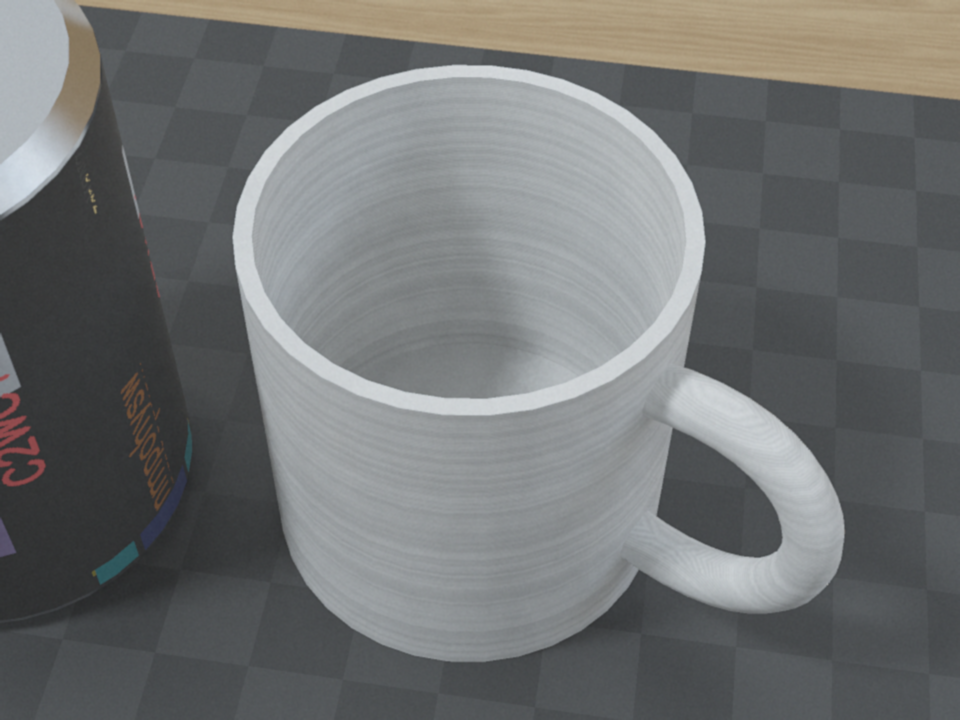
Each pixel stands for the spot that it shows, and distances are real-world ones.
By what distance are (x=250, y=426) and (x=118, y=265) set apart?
80 mm

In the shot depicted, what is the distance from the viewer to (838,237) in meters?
0.363

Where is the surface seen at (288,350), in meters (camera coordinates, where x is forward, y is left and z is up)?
(0.239, 0.030, 0.001)

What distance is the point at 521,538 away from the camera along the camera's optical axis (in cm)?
26.2

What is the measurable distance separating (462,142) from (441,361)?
61 mm

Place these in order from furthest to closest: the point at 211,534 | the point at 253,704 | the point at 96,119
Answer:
the point at 211,534, the point at 253,704, the point at 96,119

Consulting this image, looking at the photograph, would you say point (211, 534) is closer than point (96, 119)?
No

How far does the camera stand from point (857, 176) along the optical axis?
0.375 m

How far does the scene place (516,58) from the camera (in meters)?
0.400

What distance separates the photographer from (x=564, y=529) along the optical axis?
10.40 inches

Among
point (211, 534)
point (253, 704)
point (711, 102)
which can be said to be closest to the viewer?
point (253, 704)

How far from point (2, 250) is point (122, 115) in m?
0.167

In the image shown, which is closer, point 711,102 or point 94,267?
point 94,267

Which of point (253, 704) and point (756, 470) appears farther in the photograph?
point (253, 704)

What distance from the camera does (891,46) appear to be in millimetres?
1371

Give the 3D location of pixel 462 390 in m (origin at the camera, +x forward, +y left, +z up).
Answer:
(0.330, 0.004, -0.007)

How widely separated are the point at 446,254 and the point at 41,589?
0.334ft

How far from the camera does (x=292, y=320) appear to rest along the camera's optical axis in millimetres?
294

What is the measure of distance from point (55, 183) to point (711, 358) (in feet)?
0.531

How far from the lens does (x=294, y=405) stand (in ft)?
0.820

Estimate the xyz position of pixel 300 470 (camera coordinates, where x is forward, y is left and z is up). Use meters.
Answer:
(0.267, 0.031, -0.019)

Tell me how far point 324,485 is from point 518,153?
74 millimetres

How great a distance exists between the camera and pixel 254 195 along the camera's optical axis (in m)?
0.258
